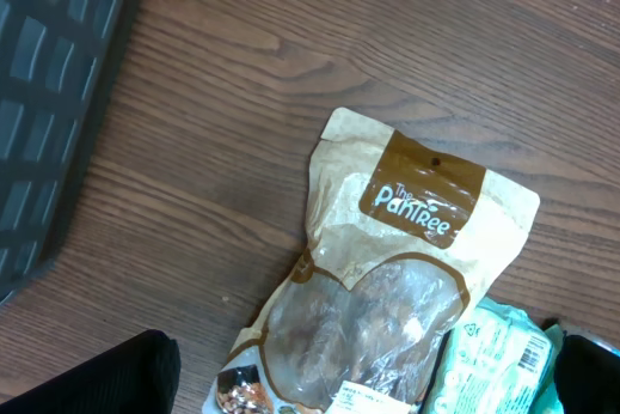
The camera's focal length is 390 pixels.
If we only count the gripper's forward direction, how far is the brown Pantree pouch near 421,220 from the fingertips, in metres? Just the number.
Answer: 0.154
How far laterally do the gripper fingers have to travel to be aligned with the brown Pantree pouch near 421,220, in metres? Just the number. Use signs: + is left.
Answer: -0.039
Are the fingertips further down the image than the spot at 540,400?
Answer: no
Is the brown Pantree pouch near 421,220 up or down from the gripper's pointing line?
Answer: down
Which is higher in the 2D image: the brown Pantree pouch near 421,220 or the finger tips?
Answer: the brown Pantree pouch near 421,220
